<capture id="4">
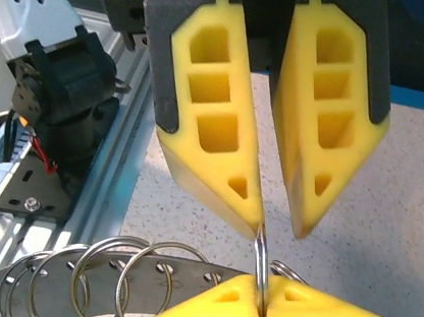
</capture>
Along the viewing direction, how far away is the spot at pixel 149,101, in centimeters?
Seen from the camera, the spot at pixel 149,101 lies at a depth of 58.0 cm.
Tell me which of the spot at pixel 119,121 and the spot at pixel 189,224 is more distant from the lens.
Comparing how far the spot at pixel 119,121 and the spot at pixel 189,224 are from the camera, the farther is the spot at pixel 119,121.
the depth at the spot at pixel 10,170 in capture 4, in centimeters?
Seen from the camera, the spot at pixel 10,170 in capture 4 lies at a depth of 46.3 cm.
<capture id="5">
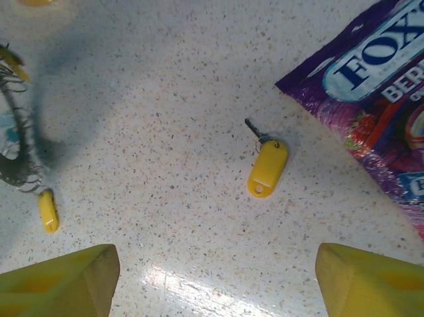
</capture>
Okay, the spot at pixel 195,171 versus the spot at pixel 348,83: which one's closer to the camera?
Weighing the spot at pixel 195,171 against the spot at pixel 348,83 for camera distance, the nearer is the spot at pixel 348,83.
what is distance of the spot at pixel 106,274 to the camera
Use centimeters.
The picture puts the spot at pixel 106,274 at a depth of 8.4 cm.
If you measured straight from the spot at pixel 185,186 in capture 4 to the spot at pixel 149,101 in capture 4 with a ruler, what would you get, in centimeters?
The distance of the spot at pixel 185,186 in capture 4 from the spot at pixel 149,101 in capture 4 is about 48.3 cm.
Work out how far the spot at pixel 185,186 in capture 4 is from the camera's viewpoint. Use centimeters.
In camera coordinates, the spot at pixel 185,186 in capture 4 has a depth of 11.3 cm.
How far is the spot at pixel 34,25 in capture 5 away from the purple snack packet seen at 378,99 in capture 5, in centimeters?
The actual distance between the spot at pixel 34,25 in capture 5 and the purple snack packet seen at 378,99 in capture 5 is close to 41.6 cm.
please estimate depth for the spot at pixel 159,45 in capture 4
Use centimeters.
The range from the camera to the spot at pixel 159,45 in capture 4 is 10.5 cm.
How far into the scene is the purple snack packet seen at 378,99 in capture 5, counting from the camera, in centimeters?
Along the camera's viewing axis, the purple snack packet seen at 378,99 in capture 5 is 16.9 cm out.
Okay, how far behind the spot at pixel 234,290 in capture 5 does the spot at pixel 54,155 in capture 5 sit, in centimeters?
The extra depth of the spot at pixel 54,155 in capture 5 over the spot at pixel 234,290 in capture 5 is 8.9 cm.
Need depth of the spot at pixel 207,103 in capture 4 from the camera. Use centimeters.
The distance between the lens and the spot at pixel 207,103 in capture 4 is 11.1 cm.
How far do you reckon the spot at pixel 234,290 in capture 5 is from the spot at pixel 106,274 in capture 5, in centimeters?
Measured point to point, the spot at pixel 234,290 in capture 5 and the spot at pixel 106,274 in capture 5 are 15.2 cm apart.
